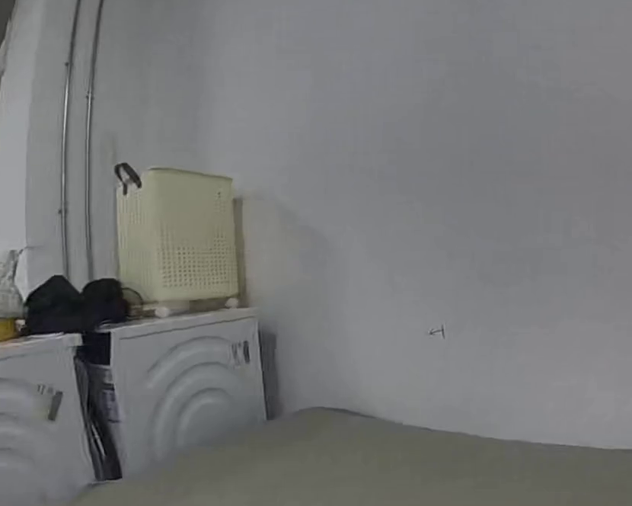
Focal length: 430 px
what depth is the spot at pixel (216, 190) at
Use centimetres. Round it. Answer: 155
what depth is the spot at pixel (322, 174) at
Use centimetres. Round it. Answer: 145
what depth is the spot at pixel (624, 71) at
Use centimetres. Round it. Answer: 88
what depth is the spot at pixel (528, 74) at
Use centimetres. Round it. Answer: 104
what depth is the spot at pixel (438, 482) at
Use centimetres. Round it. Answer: 74
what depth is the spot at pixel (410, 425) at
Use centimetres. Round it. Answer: 113
